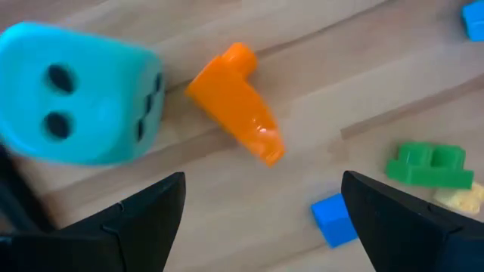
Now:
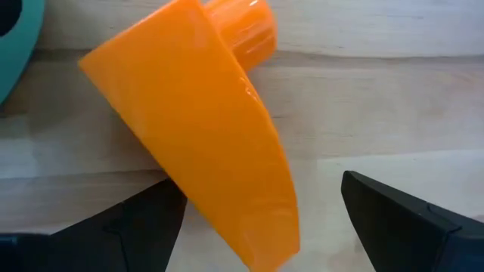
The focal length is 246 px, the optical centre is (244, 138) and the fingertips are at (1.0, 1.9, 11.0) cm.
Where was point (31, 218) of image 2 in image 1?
[180, 160]
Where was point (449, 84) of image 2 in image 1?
[371, 26]
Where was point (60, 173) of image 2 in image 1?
[186, 138]
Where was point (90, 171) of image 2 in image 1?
[196, 134]
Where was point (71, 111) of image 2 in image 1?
[185, 110]
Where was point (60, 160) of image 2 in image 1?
[185, 133]
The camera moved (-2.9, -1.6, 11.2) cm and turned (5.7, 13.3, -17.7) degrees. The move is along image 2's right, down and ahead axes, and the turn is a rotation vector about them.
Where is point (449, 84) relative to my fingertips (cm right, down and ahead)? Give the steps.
Same point in image 1: (371, 26)
Lens distortion: small
Without the rotation = (371, 26) rotated by (-5.7, -13.3, 17.7) degrees = (324, 93)
Parallax in x = 324 − 449 = -125 px
Pixels from centre = 324 − 244 = 80 px
Depth = (focal length × move right − pixels from centre × move ahead) ÷ parallax = (246 × (-2.9) − 80 × 11.2) ÷ (-125) = (-713.4 − 896) ÷ (-125) = -1609.4 ÷ (-125) = 12.9 cm
Right of the camera ≈ 10.9 cm
Down from the camera ≈ -2.9 cm
Offset = (right, down, depth) − fingertips = (10.9, -2.9, 12.9) − (1.0, 1.9, 11.0) = (9.9, -4.8, 1.9) cm
Between the fingers? no
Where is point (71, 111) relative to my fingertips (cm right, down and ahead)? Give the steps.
Same point in image 1: (185, 110)
Lens distortion: small
Without the rotation = (185, 110) rotated by (-5.7, -13.3, 17.7) degrees = (131, 106)
Parallax in x = 131 − 71 = 60 px
Pixels from centre = 131 − 244 = -113 px
Depth = (focal length × move right − pixels from centre × move ahead) ÷ parallax = (246 × (-2.9) − (-113) × 11.2) ÷ 60 = (-713.4 − (-1265.6)) ÷ 60 = 552.2 ÷ 60 = 9.2 cm
Right of the camera = (x − centre x) × depth ÷ focal length = (71 − 244) × 9.2 ÷ 246 = -6.5 cm
Down from the camera = (y − centre y) × depth ÷ focal length = (111 − 138) × 9.2 ÷ 246 = -1.0 cm
Offset = (right, down, depth) − fingertips = (-6.5, -1.0, 9.2) − (1.0, 1.9, 11.0) = (-7.5, -2.9, -1.8) cm
Between the fingers? no
